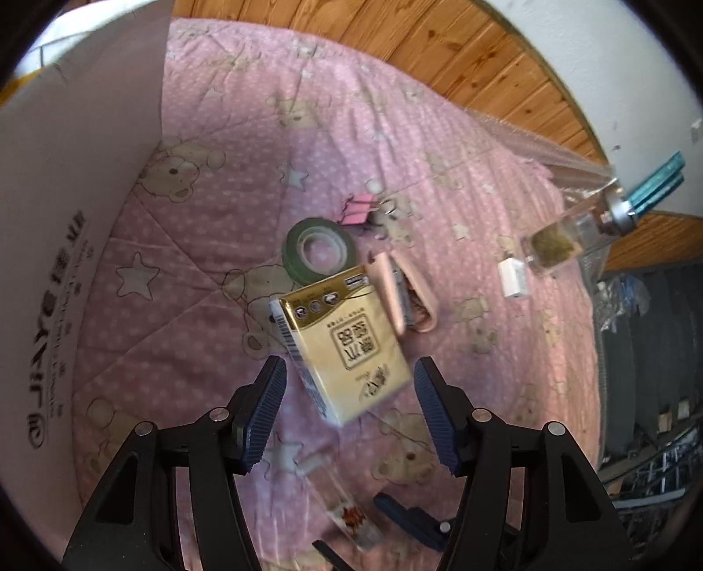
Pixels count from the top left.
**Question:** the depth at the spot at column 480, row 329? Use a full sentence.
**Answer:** The spot at column 480, row 329 appears at a camera distance of 0.226 metres.

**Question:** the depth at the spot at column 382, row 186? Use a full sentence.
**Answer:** The spot at column 382, row 186 appears at a camera distance of 0.227 metres.

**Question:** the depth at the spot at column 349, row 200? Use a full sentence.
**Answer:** The spot at column 349, row 200 appears at a camera distance of 0.199 metres.

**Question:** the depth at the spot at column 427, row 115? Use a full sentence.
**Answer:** The spot at column 427, row 115 appears at a camera distance of 0.336 metres.

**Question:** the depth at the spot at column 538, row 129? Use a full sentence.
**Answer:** The spot at column 538, row 129 appears at a camera distance of 0.426 metres.

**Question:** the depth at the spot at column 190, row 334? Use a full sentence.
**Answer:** The spot at column 190, row 334 appears at a camera distance of 0.125 metres.

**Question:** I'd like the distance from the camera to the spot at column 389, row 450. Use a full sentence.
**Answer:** The camera's distance to the spot at column 389, row 450 comes out to 0.152 metres.

